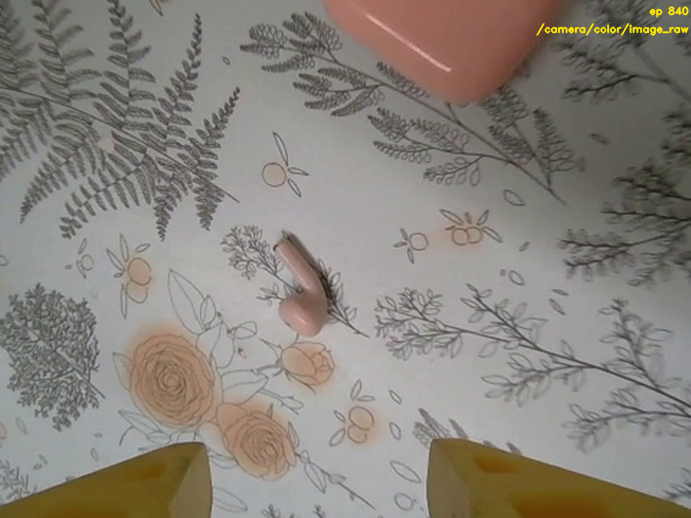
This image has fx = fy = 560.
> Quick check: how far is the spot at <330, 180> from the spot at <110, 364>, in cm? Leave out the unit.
11.9
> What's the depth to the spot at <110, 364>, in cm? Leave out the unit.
22.0
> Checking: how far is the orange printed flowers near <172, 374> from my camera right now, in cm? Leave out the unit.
21.3
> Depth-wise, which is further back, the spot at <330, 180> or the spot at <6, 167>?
spot at <6, 167>
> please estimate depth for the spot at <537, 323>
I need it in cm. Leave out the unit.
17.1
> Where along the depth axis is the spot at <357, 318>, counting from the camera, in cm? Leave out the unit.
18.7
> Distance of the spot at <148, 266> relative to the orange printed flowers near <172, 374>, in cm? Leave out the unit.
4.2
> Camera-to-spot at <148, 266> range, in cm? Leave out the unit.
20.7
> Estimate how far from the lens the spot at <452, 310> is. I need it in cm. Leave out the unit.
17.7
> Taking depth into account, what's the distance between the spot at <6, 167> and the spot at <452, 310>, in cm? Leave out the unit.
18.3
